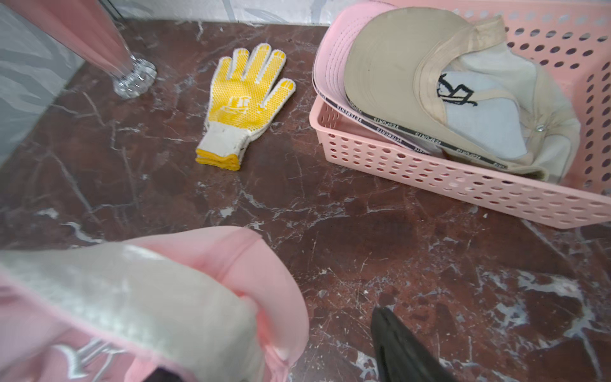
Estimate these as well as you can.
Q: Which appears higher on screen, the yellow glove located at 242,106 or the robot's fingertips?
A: the yellow glove located at 242,106
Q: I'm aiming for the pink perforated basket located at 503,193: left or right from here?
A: right
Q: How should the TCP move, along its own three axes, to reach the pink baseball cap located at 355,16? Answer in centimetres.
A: right by 6.3; up by 14.7; forward by 24.6
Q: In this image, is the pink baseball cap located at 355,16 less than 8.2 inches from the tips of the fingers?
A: no
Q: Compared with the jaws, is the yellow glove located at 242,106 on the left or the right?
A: left
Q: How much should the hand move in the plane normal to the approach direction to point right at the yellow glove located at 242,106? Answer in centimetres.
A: left by 9.5; up by 4.8
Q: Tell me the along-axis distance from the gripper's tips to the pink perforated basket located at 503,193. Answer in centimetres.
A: 12.2
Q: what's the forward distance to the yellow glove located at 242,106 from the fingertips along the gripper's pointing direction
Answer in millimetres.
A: 314
